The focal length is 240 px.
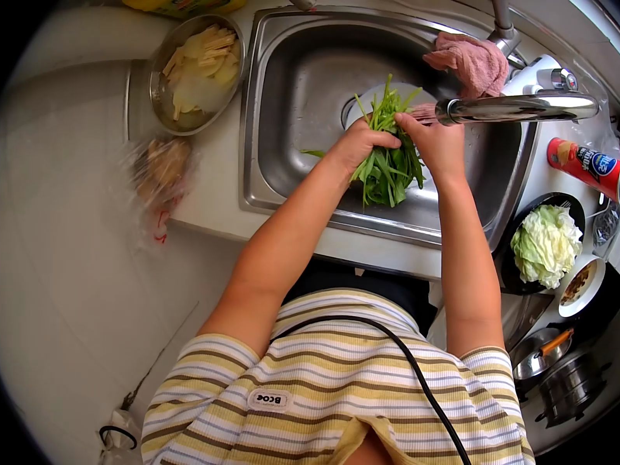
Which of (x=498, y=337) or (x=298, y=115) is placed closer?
(x=498, y=337)

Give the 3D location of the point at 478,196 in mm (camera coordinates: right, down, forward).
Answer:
(391, -87, 450)

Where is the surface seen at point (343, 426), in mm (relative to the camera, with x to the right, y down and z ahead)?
(23, 160, 146)

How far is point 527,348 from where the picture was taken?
44.0cm

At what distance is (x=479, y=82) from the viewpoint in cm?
22.3

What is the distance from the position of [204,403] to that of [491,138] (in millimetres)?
682

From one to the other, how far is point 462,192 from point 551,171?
1.089 ft

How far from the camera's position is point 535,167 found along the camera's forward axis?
0.293m

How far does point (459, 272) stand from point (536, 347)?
0.601 metres

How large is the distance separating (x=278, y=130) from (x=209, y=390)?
0.520m

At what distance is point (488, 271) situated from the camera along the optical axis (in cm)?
24.4

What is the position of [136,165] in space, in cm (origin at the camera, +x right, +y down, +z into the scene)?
(-37.8, -14.4, 39.4)

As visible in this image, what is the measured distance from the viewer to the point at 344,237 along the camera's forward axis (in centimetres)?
47.0

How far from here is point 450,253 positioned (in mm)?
273

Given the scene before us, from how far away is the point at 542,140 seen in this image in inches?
10.45

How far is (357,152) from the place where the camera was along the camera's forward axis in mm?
302

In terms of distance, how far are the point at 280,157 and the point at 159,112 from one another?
1.024 feet

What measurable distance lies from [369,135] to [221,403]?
0.333 meters

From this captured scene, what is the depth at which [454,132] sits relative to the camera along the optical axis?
22.7 cm
